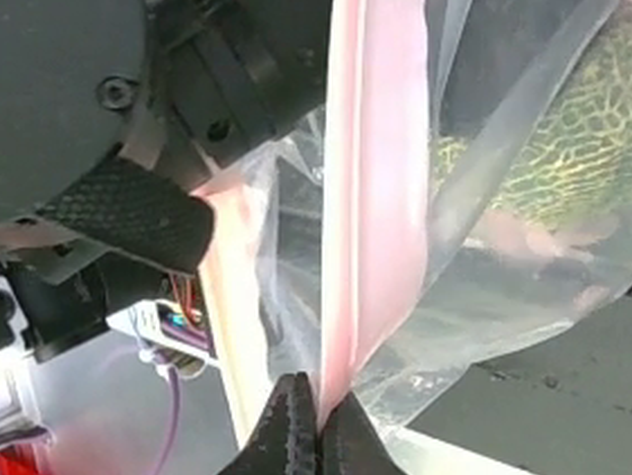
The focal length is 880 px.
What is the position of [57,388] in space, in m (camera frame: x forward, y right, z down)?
(0.855, -0.252, 0.147)

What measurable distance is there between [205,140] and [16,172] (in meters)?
0.055

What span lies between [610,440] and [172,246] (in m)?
0.331

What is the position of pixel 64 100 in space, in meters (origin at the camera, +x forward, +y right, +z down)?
(0.155, -0.044, -0.024)

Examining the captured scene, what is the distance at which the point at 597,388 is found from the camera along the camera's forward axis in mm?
437

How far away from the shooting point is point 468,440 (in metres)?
0.507

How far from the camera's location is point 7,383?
36.09 inches

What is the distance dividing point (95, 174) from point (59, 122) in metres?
0.011

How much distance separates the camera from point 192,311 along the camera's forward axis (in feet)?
2.149

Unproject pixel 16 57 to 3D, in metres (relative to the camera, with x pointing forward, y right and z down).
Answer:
(0.154, -0.051, -0.031)

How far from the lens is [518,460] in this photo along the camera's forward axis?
48.6cm

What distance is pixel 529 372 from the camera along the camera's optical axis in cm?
46.4

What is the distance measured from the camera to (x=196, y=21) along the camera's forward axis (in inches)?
7.63

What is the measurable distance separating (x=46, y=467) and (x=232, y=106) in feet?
2.726

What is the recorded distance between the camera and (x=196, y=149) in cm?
20.3

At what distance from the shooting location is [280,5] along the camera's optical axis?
0.198m

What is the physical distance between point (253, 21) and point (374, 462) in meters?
0.120
